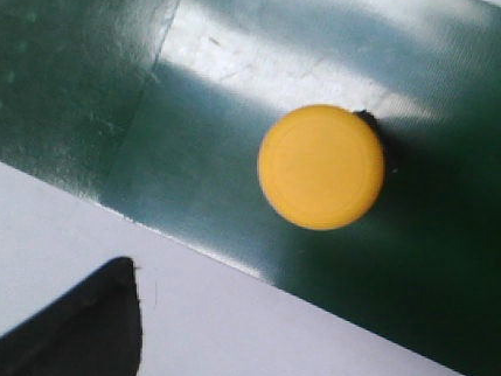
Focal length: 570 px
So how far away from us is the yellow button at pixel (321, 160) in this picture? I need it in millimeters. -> 143 millimeters
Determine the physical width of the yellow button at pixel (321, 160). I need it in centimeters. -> 3.2 centimeters
